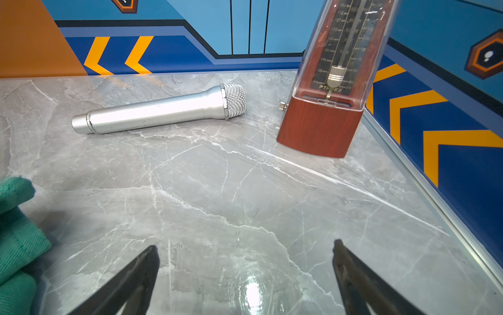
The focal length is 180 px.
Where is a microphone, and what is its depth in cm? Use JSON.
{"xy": [220, 103], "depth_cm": 25.0}
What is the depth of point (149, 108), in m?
0.246
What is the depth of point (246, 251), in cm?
16.5
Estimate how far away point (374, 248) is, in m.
0.170
